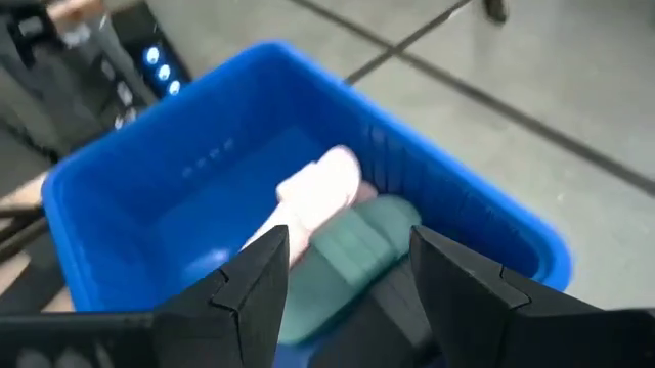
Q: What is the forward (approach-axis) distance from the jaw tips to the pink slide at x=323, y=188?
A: 14.3in
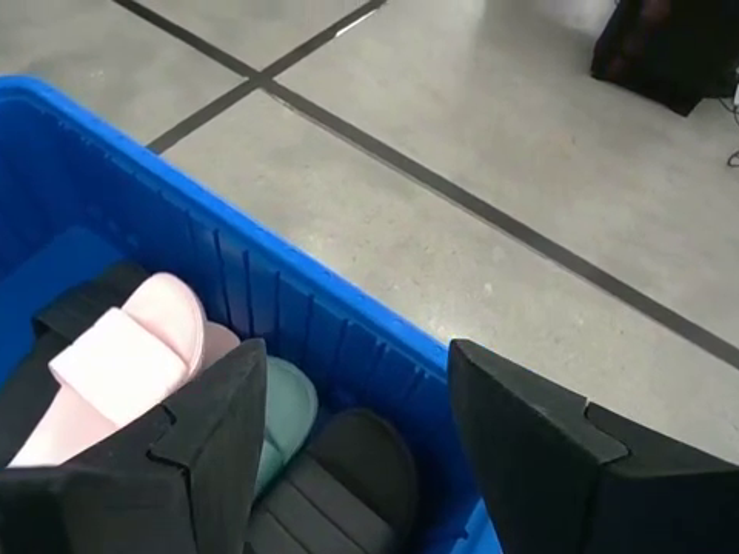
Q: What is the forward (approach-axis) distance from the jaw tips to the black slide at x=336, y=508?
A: 6.7in
